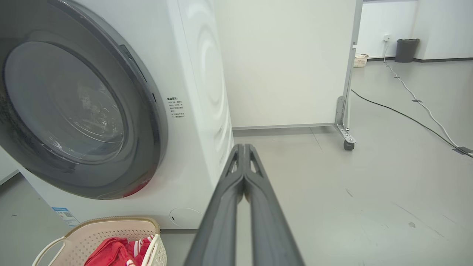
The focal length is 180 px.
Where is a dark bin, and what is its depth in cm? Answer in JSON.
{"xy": [406, 50], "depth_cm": 208.3}
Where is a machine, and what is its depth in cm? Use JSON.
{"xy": [192, 92], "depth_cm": 33.7}
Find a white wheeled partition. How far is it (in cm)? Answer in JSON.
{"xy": [280, 62], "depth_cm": 78.2}
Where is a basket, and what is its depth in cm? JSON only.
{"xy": [88, 229], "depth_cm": 47.7}
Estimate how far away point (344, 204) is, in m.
0.58
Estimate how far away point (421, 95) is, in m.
1.26
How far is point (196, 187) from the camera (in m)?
0.44
